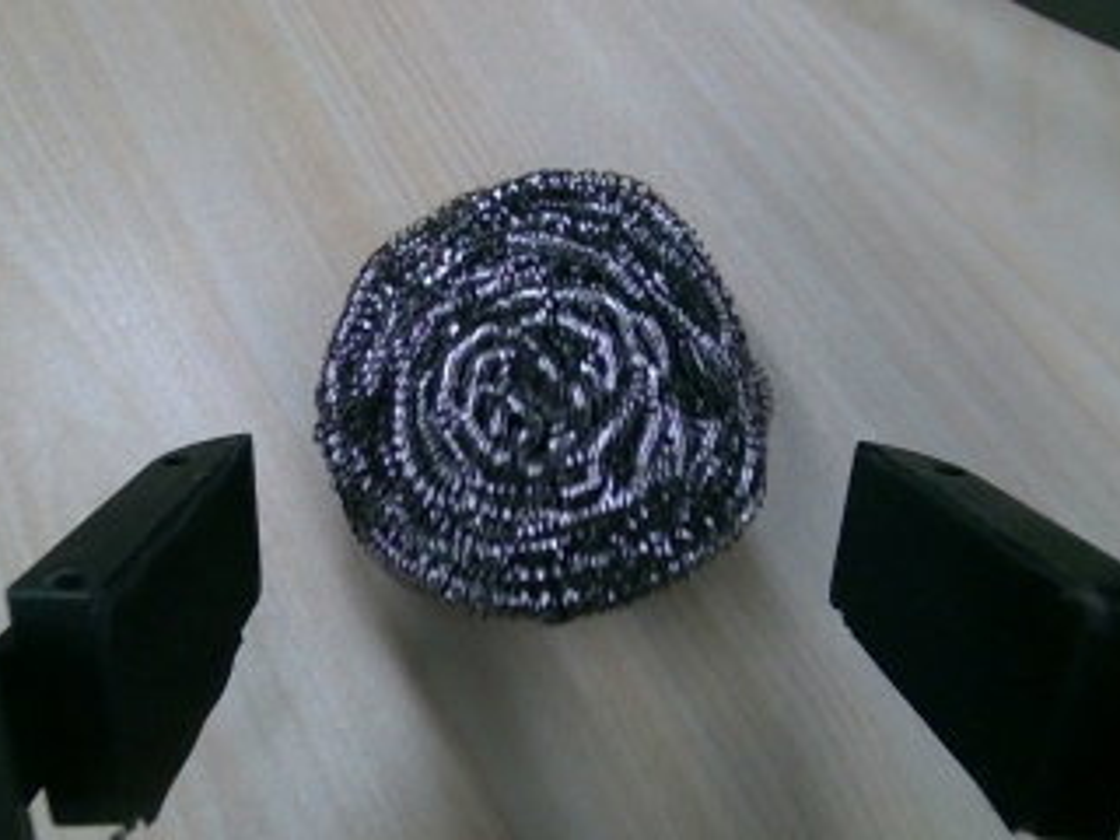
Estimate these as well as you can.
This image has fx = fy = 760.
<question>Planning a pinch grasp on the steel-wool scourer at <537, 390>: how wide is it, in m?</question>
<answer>0.055m.</answer>
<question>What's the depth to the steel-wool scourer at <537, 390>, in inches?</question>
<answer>3.6in.</answer>
